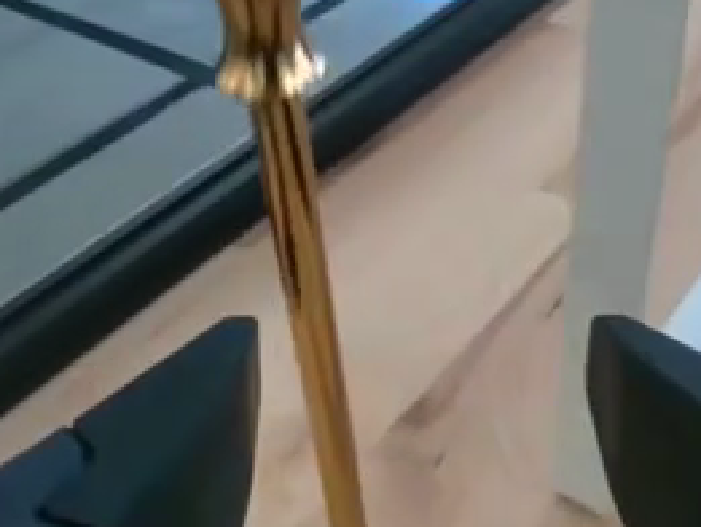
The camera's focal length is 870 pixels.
Report the depth value at point (68, 455). Report lengths in millimetres. No need to be exact. Reply in plain English.
=> Point (68, 455) appears at a camera distance of 70 mm.
Report the depth value at point (36, 200). Report lengths in millimetres. No need to be exact. Reply in plain English.
=> Point (36, 200) appears at a camera distance of 1860 mm.
Report the depth value at point (557, 350). Report lengths in millimetres. No need to be exact. Reply in plain English.
=> Point (557, 350) appears at a camera distance of 263 mm.
Report the depth value at point (683, 315). Report lengths in millimetres. No need to be exact. Reply in plain English.
=> Point (683, 315) appears at a camera distance of 268 mm.
